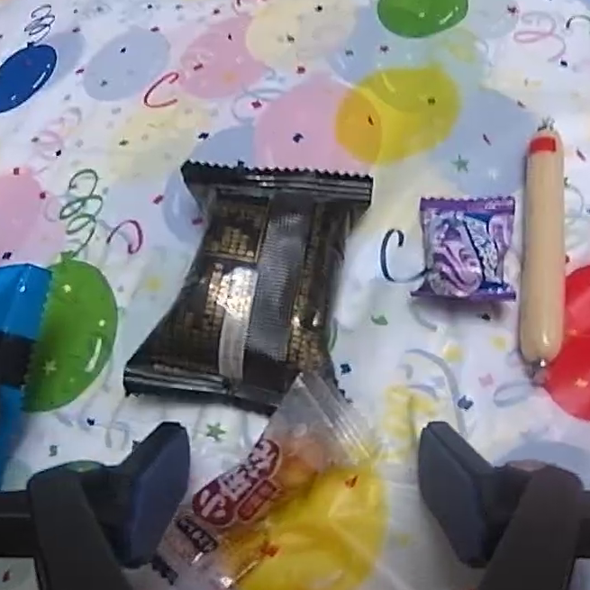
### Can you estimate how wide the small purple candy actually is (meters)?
Approximately 0.026 m

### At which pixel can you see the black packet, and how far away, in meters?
(259, 281), 0.171 m

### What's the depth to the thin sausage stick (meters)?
Approximately 0.184 m

